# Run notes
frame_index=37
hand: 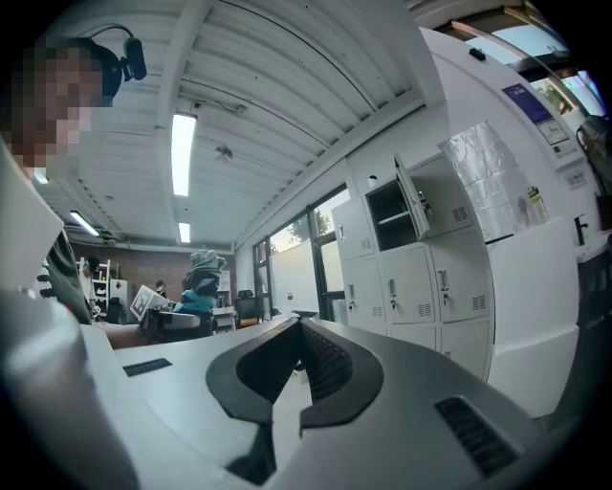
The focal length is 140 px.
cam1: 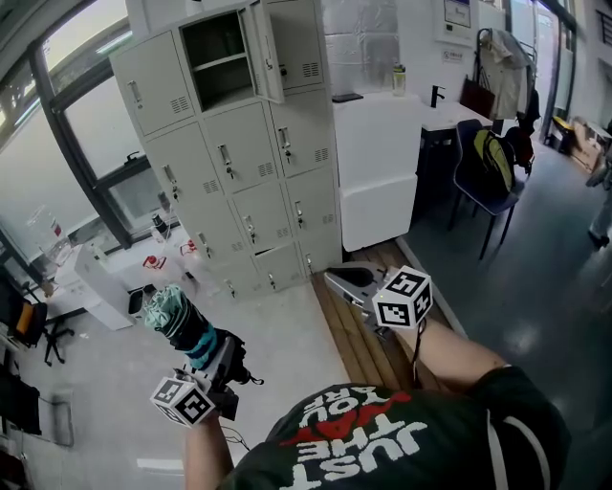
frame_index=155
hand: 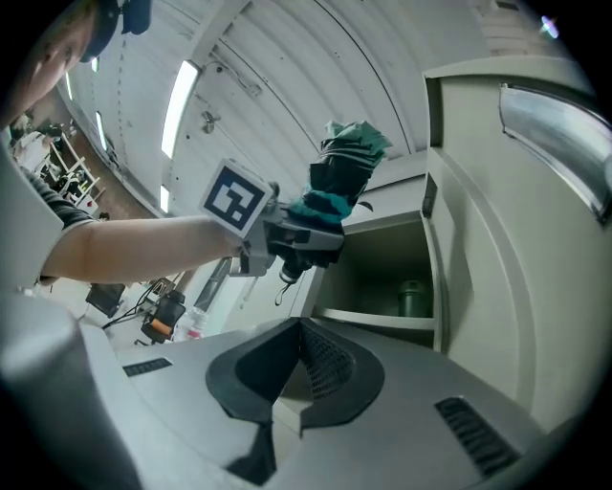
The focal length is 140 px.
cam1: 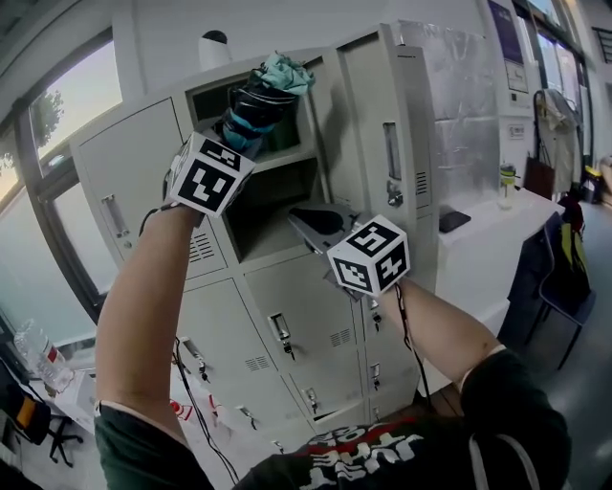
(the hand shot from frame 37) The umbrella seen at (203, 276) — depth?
Measured from the camera, the umbrella seen at (203, 276) is 0.9 ft away.
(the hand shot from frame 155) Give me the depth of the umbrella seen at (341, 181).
Looking through the camera, the umbrella seen at (341, 181) is about 0.5 ft away.
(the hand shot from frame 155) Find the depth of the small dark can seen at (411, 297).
The image puts the small dark can seen at (411, 297) at a depth of 1.1 ft.
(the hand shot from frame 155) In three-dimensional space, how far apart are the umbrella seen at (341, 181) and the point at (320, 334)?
The point at (320, 334) lies at a distance from the umbrella seen at (341, 181) of about 0.5 ft.
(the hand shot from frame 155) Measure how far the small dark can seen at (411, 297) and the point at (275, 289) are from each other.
Between the small dark can seen at (411, 297) and the point at (275, 289), the distance is 1.3 ft.
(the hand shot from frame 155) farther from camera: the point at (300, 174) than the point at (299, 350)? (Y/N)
Y
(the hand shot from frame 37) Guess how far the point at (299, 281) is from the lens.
The depth of the point at (299, 281) is 8.5 ft.
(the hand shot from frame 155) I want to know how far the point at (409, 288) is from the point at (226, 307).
The direct distance between the point at (409, 288) and the point at (226, 307) works out to 7.9 ft.
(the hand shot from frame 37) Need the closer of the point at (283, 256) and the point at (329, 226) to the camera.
Checking the point at (283, 256) against the point at (329, 226), the one with less depth is the point at (329, 226).
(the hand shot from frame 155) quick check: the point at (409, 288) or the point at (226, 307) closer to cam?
Between the point at (409, 288) and the point at (226, 307), the lens is nearest to the point at (409, 288).
